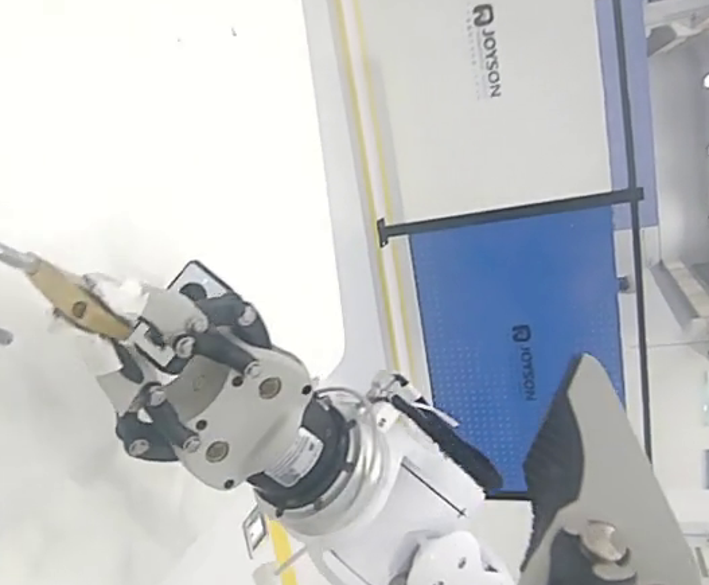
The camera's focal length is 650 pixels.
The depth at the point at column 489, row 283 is 3.3 m.
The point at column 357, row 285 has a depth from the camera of 3.1 m.
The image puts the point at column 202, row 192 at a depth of 0.5 m.
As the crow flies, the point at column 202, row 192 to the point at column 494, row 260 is 2.8 m.
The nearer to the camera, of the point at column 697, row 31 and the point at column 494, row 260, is the point at column 494, row 260.
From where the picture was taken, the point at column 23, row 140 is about 0.3 m away.
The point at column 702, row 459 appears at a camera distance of 6.0 m.
